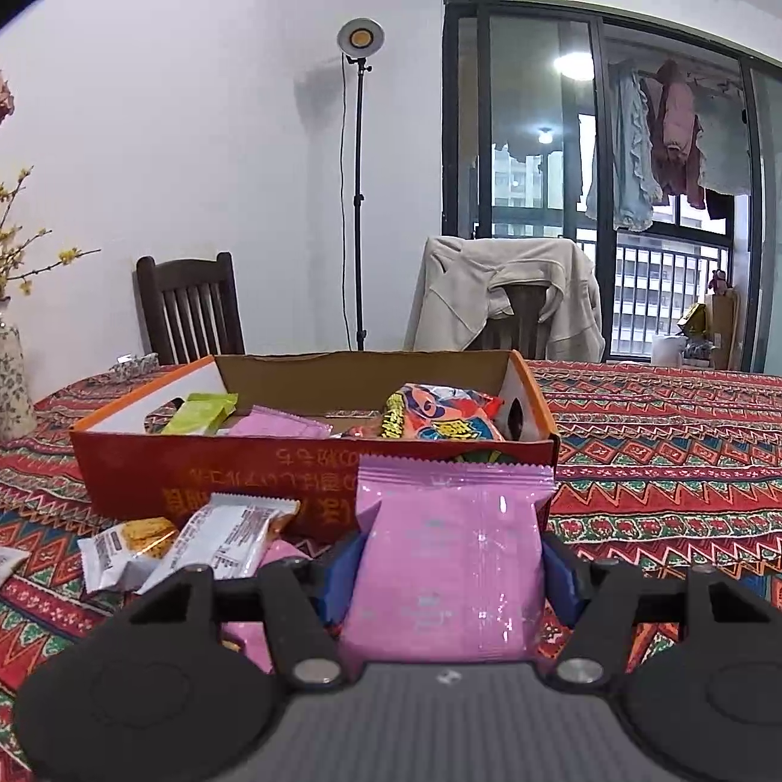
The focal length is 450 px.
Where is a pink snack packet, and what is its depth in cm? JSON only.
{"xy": [449, 559], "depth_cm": 11.6}
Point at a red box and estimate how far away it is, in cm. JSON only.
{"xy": [305, 474], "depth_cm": 23.0}
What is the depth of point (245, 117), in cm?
108.6
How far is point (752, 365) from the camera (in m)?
2.042
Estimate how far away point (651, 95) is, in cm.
200.9
